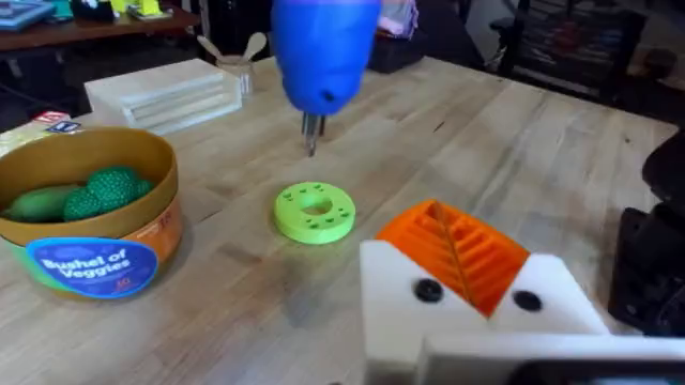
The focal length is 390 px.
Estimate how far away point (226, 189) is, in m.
0.46
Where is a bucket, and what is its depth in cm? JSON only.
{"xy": [91, 215], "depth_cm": 27.5}
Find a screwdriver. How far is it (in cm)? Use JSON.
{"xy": [322, 54], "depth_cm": 15.6}
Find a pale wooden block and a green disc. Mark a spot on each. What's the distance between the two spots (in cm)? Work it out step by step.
Pale wooden block: at (166, 94), depth ≈ 54.5 cm
Green disc: at (313, 210), depth ≈ 43.3 cm
Offset across the image ≈ 26.5 cm
Depth offset = 54.5 - 43.3 = 11.2 cm
Straight-line distance = √(offset across the image² + depth offset²) = √(26.5² + 11.2²) = 28.8 cm
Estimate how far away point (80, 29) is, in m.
1.13
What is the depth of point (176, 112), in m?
0.56
